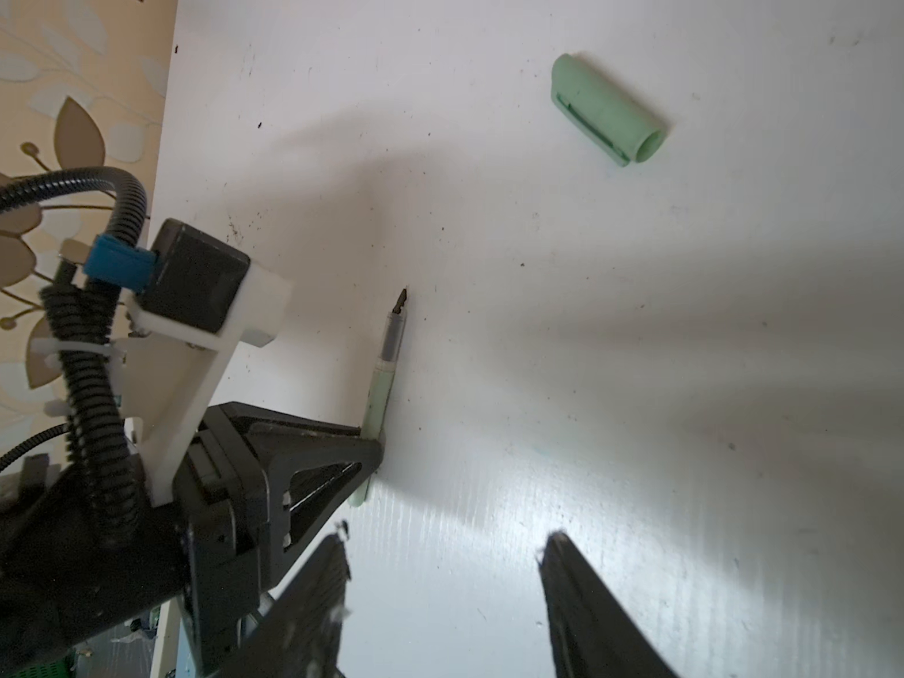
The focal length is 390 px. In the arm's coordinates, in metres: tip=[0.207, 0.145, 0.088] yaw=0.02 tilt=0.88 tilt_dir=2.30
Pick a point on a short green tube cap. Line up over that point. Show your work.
Short green tube cap: pixel (616, 123)
Going straight down, the gripper lands at: (564, 494)
Gap right in the image ≈ 0.034 m
Gap up in the image ≈ 0.133 m
Image right, in the arm's axes = (cos(yaw), sin(yaw)) = (cos(0.02), sin(0.02)) = (1.000, 0.020)
Image up, in the arm's axes = (-sin(yaw), cos(yaw)) = (-0.020, 1.000)
Move = gap right × image right + gap up × image up = 0.034 × (1.000, 0.020) + 0.133 × (-0.020, 1.000) = (0.031, 0.134) m
Goal = tip + move = (0.207, 0.145) + (0.031, 0.134) = (0.238, 0.279) m
Length of the move = √(0.031² + 0.134²) = 0.138 m
Lined up before moving (within 0.02 m)? 0.138 ≥ 0.02, so no
